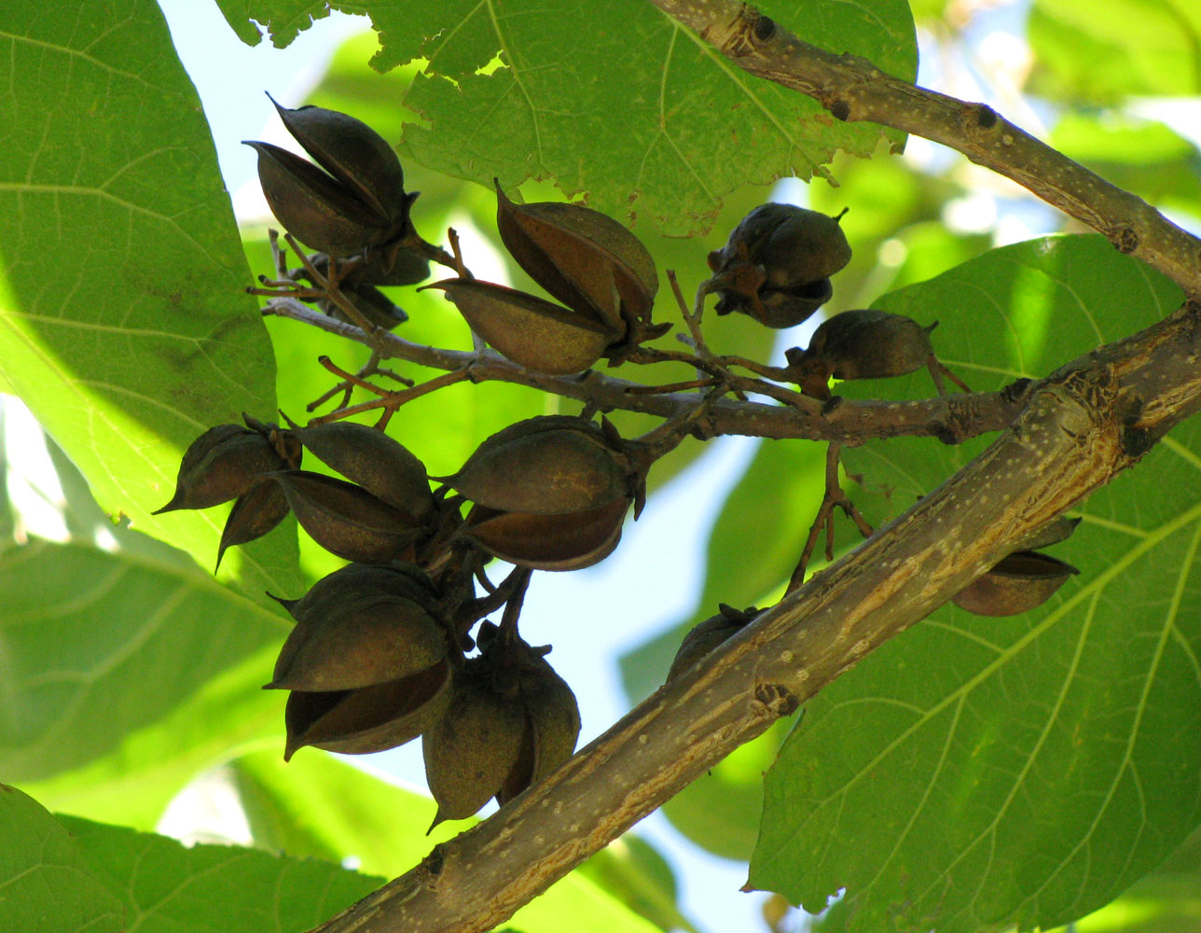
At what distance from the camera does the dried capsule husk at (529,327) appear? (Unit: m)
The dried capsule husk at (529,327) lies at roughly 0.360 meters from the camera.
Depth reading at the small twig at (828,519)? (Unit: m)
By my estimate, the small twig at (828,519) is 0.395 meters from the camera.
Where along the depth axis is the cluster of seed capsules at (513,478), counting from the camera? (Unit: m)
In this image, the depth of the cluster of seed capsules at (513,478) is roughly 0.346 meters.
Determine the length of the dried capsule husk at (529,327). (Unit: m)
The estimated length of the dried capsule husk at (529,327) is 0.037 meters.
